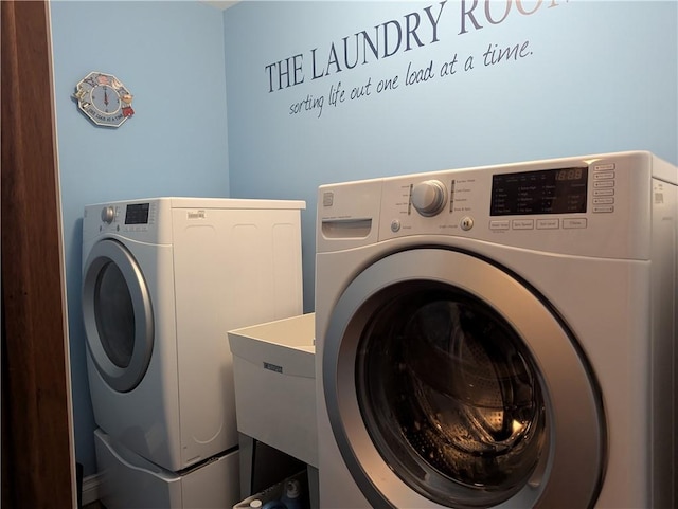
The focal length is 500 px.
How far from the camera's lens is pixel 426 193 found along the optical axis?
88 cm

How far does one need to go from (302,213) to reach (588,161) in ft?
4.81

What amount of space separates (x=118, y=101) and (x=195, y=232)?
88 cm

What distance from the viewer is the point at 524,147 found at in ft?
4.80

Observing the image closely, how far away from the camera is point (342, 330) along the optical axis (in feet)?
3.32

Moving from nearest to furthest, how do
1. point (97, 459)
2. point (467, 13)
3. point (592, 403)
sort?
point (592, 403)
point (467, 13)
point (97, 459)

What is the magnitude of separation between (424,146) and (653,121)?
0.67 metres

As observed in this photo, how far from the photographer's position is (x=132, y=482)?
1.70 meters

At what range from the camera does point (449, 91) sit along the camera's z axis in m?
1.62

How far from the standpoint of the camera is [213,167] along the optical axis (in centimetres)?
242

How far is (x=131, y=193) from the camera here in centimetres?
213

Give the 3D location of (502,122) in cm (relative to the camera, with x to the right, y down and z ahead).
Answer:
(49, -39, 150)

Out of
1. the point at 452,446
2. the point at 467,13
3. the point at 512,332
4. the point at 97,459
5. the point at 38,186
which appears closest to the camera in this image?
the point at 38,186

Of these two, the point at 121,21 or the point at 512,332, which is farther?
the point at 121,21

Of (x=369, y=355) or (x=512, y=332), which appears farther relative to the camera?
(x=369, y=355)

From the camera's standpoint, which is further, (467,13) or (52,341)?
(467,13)

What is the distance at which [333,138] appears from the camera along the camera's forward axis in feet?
6.49

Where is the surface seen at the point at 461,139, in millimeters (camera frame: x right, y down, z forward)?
(388, -366, 1602)

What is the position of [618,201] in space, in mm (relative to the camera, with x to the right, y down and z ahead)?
(387, -73, 700)

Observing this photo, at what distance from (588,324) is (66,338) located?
687 mm

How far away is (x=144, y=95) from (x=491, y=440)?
194 centimetres

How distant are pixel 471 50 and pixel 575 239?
3.34 feet

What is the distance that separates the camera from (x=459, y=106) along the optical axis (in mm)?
1601
